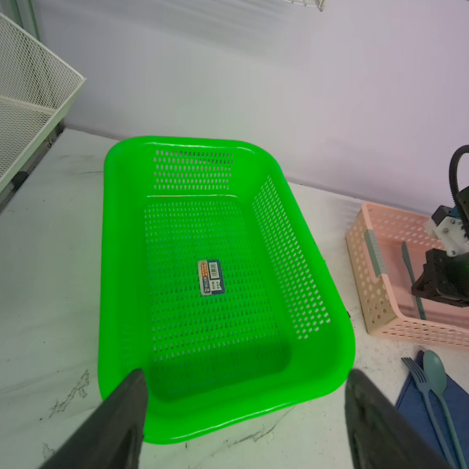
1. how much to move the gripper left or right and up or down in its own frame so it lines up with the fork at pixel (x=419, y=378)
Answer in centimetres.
25.0 centimetres right, 28.1 centimetres down.
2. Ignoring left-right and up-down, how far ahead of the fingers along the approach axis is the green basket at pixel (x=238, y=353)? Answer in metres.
0.199 metres.
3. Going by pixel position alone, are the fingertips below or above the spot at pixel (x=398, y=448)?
Above.
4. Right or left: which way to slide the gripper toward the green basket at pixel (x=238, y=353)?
Left.
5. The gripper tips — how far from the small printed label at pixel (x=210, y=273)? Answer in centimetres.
33.9 centimetres.
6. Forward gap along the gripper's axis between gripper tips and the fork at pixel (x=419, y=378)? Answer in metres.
0.208 metres.
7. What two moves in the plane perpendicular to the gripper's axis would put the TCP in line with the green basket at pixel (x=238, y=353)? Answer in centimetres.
1.1 centimetres left, 21.8 centimetres down.
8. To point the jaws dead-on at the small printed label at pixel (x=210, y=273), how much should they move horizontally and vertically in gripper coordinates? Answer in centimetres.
5.4 centimetres left, 16.5 centimetres down.
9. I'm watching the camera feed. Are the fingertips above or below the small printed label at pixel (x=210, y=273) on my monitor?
Below.
